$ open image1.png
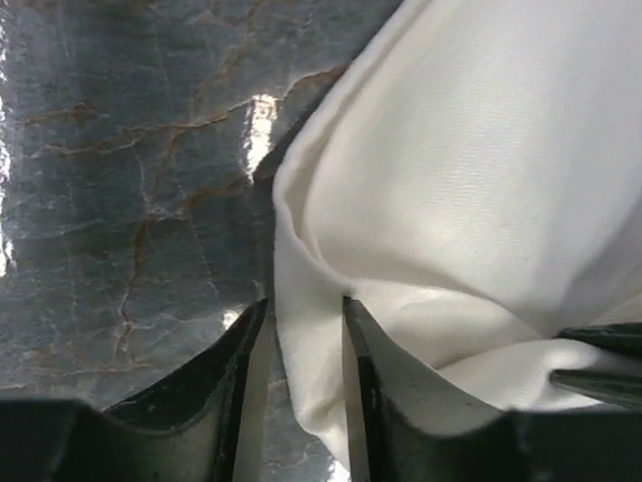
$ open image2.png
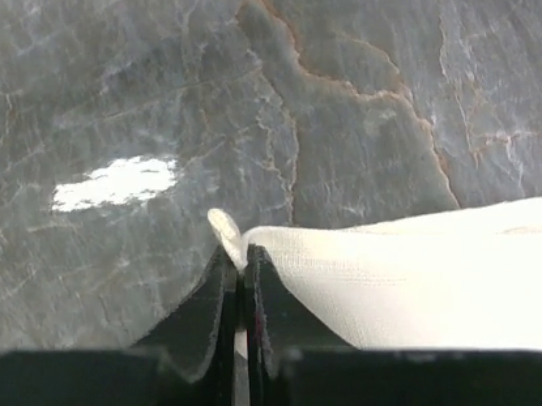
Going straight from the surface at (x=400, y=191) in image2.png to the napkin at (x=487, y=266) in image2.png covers 3.9 centimetres.
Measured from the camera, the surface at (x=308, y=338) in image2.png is 8.5 centimetres away.
